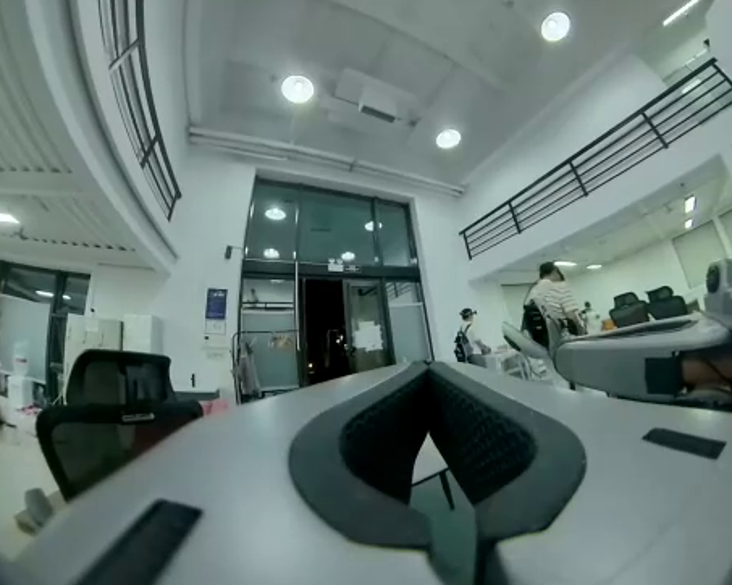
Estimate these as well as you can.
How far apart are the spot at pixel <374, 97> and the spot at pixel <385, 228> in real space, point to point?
3.01 m
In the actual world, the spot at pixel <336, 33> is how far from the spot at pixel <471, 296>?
6.48 m
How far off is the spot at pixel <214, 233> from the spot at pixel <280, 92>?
3.17 m
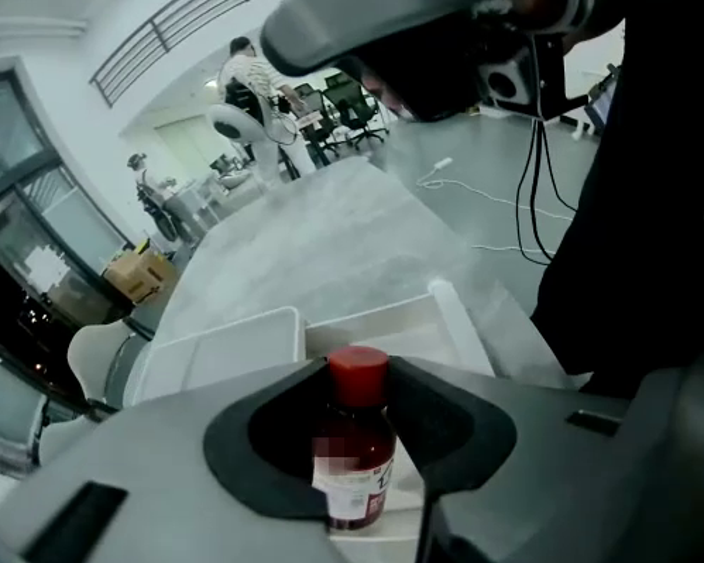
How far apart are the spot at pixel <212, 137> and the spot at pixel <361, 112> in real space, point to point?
5.53 m
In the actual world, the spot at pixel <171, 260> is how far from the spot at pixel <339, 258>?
4.32 m
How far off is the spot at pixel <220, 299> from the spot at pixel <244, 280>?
0.07 m
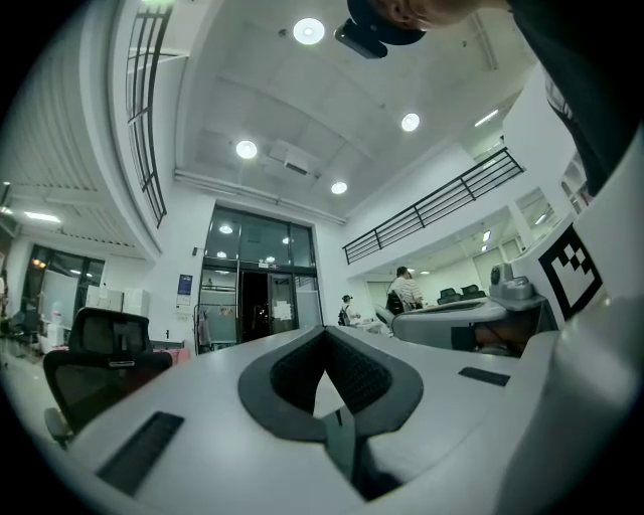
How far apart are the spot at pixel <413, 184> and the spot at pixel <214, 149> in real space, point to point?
6.80 m
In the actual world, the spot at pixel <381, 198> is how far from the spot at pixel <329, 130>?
3.19 m
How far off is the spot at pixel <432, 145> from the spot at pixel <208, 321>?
8.86 m
